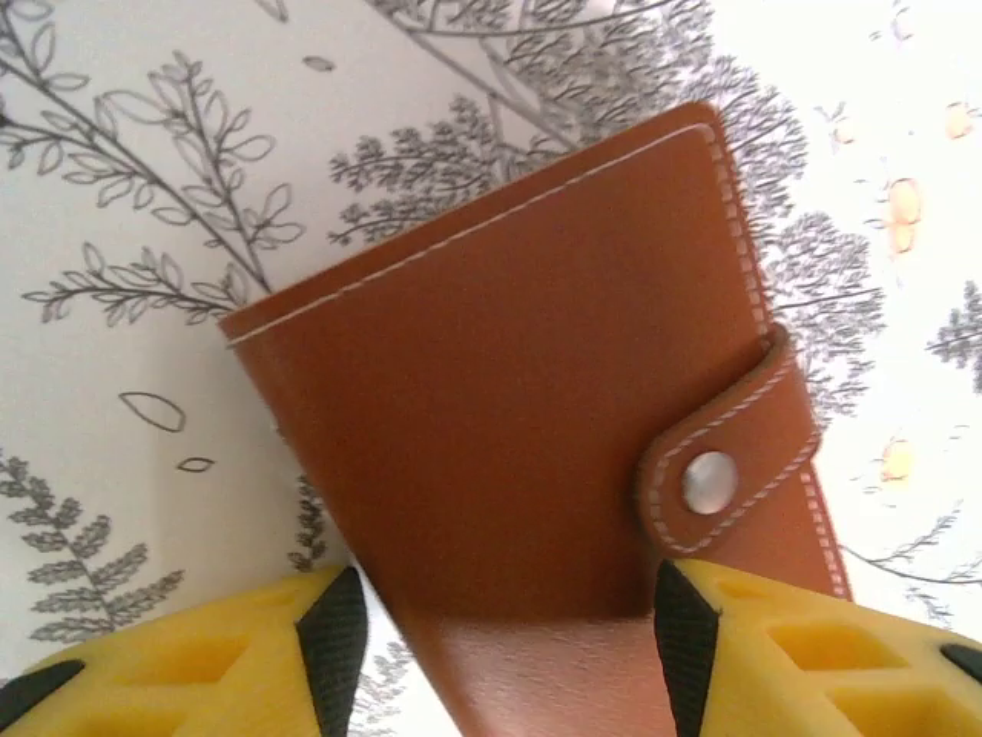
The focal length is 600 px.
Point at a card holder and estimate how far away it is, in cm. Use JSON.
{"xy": [507, 430], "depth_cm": 8.2}
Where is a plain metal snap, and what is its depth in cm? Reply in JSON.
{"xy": [706, 481], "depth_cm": 9.0}
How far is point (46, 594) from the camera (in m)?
0.08
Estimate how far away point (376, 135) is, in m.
0.09
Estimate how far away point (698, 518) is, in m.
0.09
